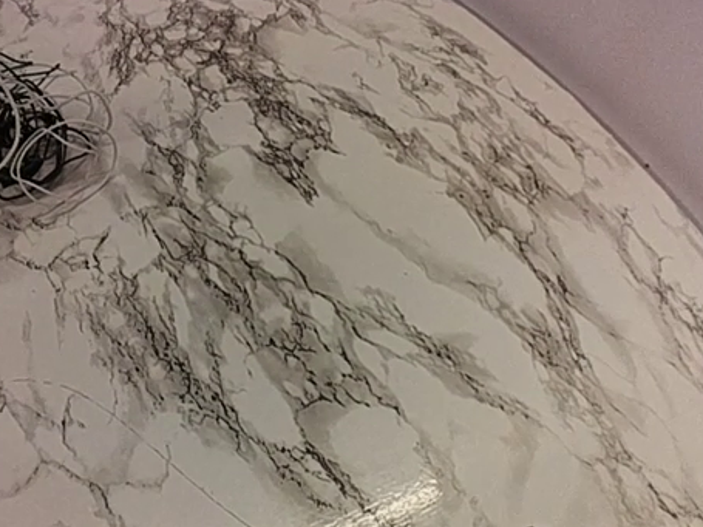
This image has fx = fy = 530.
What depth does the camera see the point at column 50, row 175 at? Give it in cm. 32.7 centimetres
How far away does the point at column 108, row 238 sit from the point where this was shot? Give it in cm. 30.9 centimetres
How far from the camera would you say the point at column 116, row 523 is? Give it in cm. 21.3 centimetres
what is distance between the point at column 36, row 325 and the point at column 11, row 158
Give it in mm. 128 millimetres
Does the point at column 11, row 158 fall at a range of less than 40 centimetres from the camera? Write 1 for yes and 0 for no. 1
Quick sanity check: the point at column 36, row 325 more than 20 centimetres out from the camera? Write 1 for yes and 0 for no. 1
